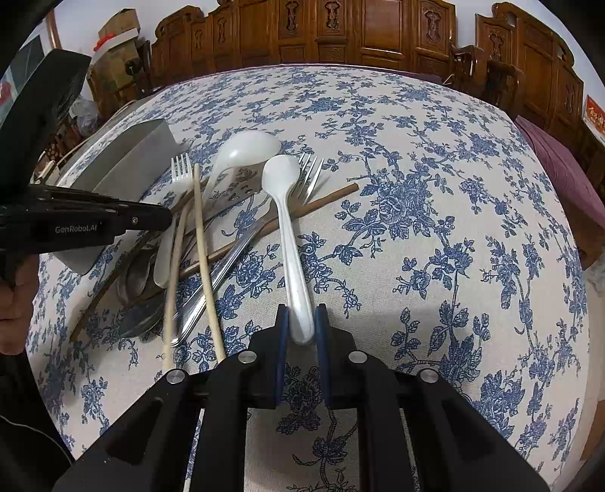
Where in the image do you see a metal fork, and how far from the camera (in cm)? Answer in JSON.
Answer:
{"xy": [309, 166], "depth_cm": 20.2}

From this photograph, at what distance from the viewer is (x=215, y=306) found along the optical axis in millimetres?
140

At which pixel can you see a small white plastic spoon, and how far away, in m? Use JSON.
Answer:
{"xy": [291, 242], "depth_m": 0.146}

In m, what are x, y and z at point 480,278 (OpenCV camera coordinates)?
(0.126, 0.016, 0.127)

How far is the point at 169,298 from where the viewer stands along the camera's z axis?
0.454 ft

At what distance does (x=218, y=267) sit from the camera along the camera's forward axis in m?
0.154

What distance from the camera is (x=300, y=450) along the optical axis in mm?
90

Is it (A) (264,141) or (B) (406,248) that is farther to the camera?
(A) (264,141)

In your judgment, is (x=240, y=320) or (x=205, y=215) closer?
(x=240, y=320)

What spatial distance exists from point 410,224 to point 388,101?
0.840 feet

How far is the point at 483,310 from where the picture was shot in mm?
115

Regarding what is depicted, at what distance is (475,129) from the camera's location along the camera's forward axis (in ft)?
0.781

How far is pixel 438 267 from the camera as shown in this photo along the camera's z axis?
0.137 metres

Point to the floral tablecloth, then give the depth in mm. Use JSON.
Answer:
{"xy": [416, 227], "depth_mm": 155}

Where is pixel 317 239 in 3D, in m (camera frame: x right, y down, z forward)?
(0.011, -0.011, 0.159)

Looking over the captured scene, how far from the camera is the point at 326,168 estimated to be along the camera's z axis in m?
0.200

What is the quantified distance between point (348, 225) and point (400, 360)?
9.7 cm

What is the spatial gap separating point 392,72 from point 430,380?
1107 mm

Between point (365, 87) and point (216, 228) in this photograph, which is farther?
point (365, 87)

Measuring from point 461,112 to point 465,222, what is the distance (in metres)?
0.287
